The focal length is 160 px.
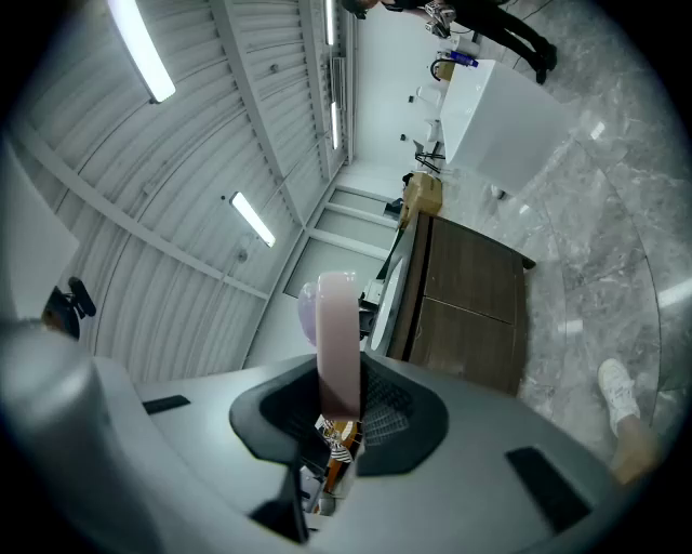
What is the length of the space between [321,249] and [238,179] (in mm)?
2431

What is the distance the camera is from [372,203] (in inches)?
173.02

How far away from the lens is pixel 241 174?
73.96 inches

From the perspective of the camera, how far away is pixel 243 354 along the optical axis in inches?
115.05

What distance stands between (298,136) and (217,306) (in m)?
3.44

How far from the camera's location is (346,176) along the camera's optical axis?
4.46 m

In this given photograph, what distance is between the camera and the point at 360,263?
390.4 cm

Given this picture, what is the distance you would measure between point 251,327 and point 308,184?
3.52 metres

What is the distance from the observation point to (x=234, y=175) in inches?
69.76

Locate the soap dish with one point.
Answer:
[336,326]

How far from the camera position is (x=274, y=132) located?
187.5 cm

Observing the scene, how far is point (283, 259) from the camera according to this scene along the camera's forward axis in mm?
3580

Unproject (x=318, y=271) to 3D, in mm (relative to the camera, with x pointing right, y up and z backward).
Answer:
(-647, 95, -3797)

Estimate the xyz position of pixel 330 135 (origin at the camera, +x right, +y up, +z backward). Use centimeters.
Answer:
(-36.4, 324.9, -312.2)

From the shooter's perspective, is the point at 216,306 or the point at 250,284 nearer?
the point at 216,306

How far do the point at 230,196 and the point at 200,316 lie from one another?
1909 mm

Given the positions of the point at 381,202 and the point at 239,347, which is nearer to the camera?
the point at 239,347

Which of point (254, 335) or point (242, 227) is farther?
point (254, 335)
